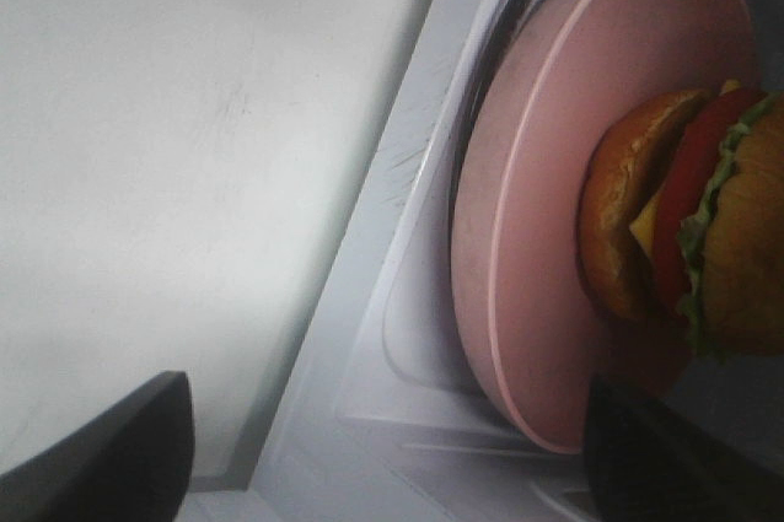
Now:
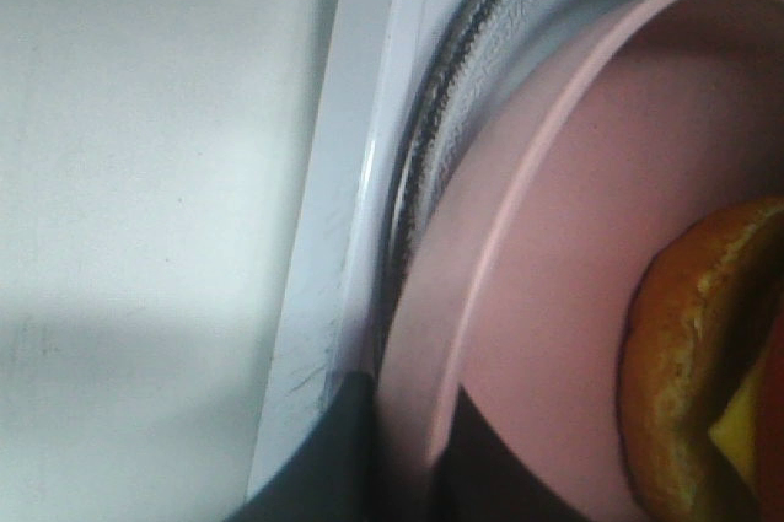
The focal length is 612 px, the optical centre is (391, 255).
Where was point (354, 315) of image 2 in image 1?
[447, 123]
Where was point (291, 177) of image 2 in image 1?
[396, 40]
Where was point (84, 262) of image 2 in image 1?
[274, 59]
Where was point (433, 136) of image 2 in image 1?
[514, 22]
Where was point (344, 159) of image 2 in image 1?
[454, 26]
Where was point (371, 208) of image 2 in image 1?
[469, 59]
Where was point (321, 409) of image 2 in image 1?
[417, 175]
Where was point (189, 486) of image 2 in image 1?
[301, 229]
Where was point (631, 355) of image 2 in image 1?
[595, 191]
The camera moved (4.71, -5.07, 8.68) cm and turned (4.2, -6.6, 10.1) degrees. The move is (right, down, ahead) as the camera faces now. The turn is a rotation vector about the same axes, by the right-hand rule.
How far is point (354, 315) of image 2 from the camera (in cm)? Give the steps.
Match in image 1: (447, 123)
Lens distortion: small
With the camera's turn undone = (447, 123) rotated by (-4.2, 6.6, -10.1) degrees = (497, 154)
Shift in y = 154 − 315 = -161 px
Pixels from centre = 154 − 255 = -101 px
Depth = (focal length × move down − pixels from centre × move ahead) ÷ shift = (612 × (-5.07) − (-101) × 8.68) ÷ (-161) = (-3102.84 − (-876.68)) ÷ (-161) = -2226.16 ÷ (-161) = 13.8 cm
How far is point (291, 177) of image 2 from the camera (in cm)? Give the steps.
Match in image 1: (396, 40)
Lens distortion: small
With the camera's turn undone = (396, 40) rotated by (-4.2, 6.6, -10.1) degrees = (432, 85)
Shift in x = 432 − 291 = 141 px
Pixels from centre = 432 − 391 = 41 px
Depth = (focal length × move right − pixels from centre × move ahead) ÷ shift = (612 × 4.71 − 41 × 8.68) ÷ 141 = (2882.52 − 355.88) ÷ 141 = 2526.64 ÷ 141 = 17.9 cm
